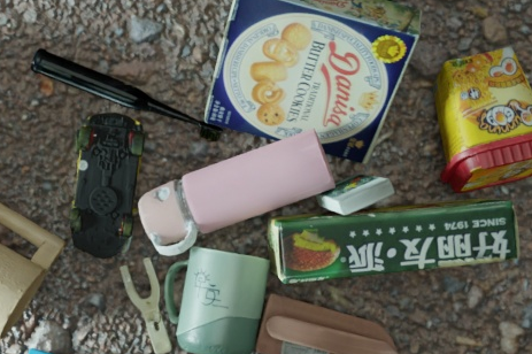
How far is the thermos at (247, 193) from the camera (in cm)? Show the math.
Edges: (143, 231), (324, 153)
Real span across the line of sight ≈ 20.1 cm
Span in the image = √((324 - 143)² + (231 - 153)²) = 197 px
Focal length ≈ 1050 px
Depth = focal length × real span / span in the image = 1050 × 20.1 / 197 = 107.1 cm
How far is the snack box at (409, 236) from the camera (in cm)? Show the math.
Edges: (271, 252), (517, 230)
Real span across the line of sight ≈ 25.4 cm
Span in the image = √((517 - 271)² + (252 - 230)²) = 247 px
Depth = focal length × real span / span in the image = 1050 × 25.4 / 247 = 108.0 cm
